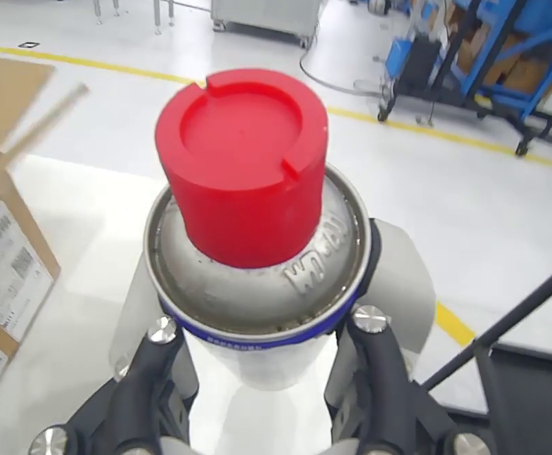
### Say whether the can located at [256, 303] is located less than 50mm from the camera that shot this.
no

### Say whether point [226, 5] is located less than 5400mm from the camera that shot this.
yes

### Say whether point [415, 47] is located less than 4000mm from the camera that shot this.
yes

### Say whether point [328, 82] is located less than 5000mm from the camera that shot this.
yes

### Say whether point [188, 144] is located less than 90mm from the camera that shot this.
yes

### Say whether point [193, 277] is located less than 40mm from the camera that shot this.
no

